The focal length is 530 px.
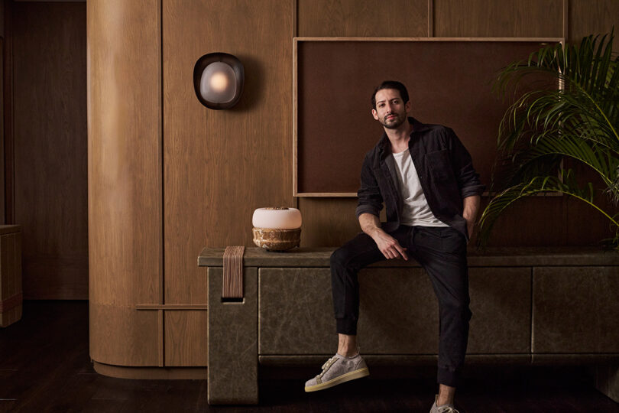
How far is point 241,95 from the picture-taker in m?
2.79

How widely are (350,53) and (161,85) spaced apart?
1.01 metres

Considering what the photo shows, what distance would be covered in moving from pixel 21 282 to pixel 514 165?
3.56 metres

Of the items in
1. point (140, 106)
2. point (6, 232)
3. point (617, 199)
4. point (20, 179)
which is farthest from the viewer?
point (20, 179)

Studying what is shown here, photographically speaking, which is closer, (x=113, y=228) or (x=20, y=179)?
(x=113, y=228)

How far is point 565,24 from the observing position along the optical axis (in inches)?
111

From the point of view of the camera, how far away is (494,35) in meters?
2.82

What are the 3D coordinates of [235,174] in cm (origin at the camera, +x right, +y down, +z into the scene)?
(-39, -17, 283)

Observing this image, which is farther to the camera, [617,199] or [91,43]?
[91,43]

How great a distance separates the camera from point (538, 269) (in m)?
2.43

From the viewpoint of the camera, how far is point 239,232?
284 centimetres

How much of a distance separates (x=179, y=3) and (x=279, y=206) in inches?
46.9

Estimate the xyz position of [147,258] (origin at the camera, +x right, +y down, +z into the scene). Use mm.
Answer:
(-864, 274, 2809)

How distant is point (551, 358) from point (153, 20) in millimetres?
2583

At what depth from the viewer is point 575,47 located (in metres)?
2.62

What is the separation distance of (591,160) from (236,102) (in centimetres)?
175

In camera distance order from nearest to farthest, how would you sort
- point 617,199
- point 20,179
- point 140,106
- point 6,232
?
1. point 617,199
2. point 140,106
3. point 6,232
4. point 20,179

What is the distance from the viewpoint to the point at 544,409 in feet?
7.87

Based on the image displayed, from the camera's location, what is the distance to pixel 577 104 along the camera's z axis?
2.38 m

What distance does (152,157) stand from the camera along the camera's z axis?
2791 millimetres

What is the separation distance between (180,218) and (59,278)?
231cm

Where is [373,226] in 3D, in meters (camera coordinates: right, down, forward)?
(0.29, 0.09, 2.41)

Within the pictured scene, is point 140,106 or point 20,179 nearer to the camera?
point 140,106
